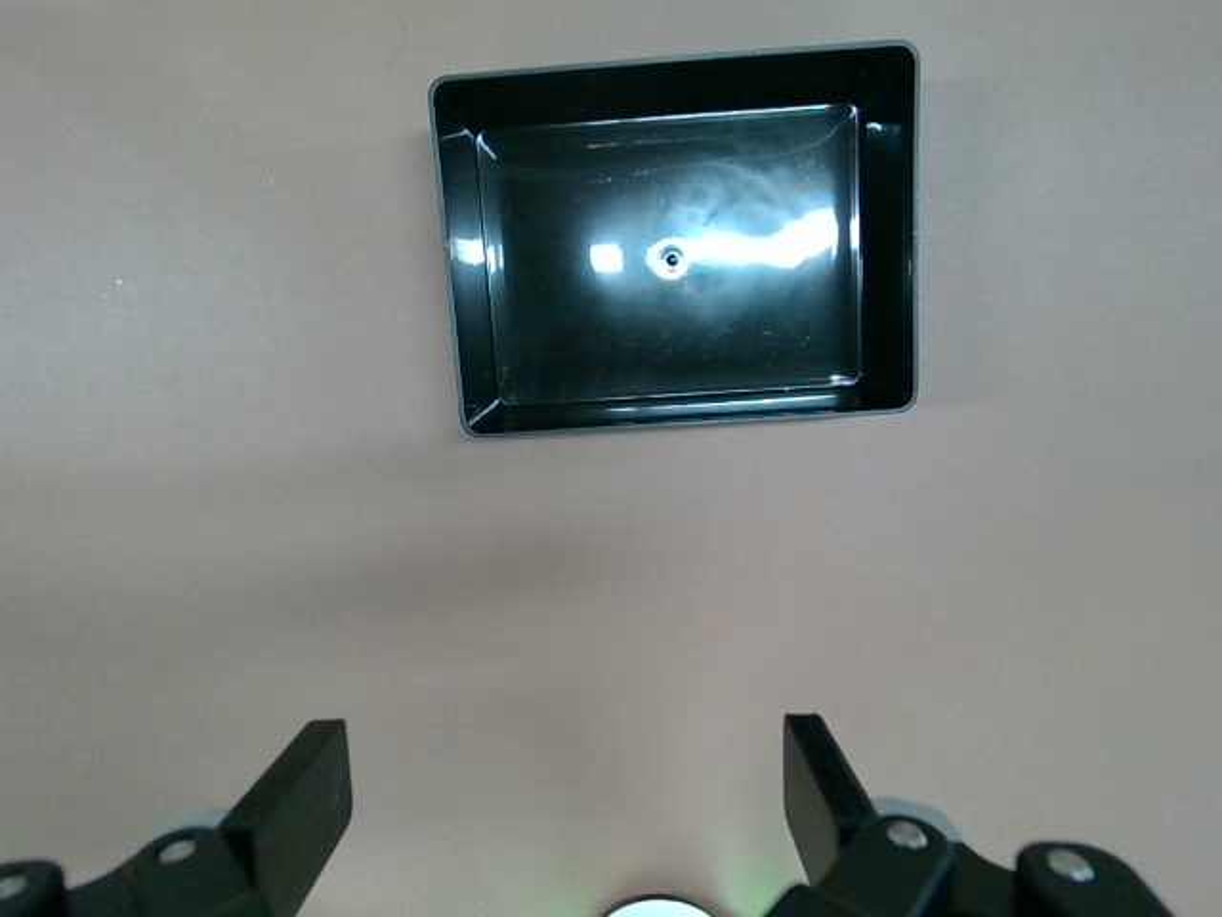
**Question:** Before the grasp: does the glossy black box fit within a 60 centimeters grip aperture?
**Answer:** yep

